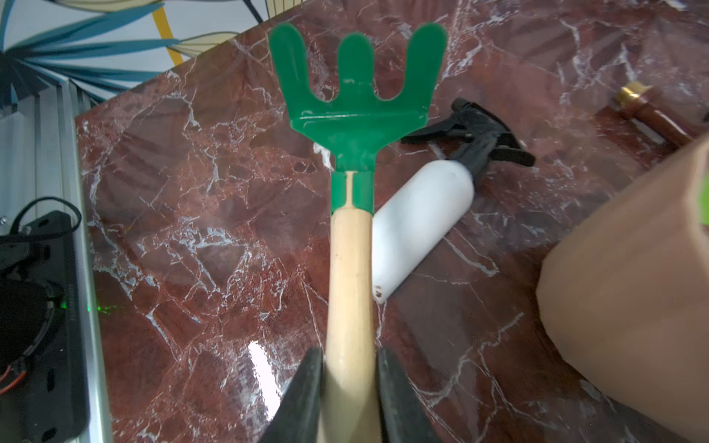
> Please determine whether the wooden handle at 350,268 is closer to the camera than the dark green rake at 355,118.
yes
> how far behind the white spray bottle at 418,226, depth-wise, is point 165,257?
Estimated 5.9 centimetres.
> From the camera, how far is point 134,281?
The camera is 22.9 centimetres from point 134,281.
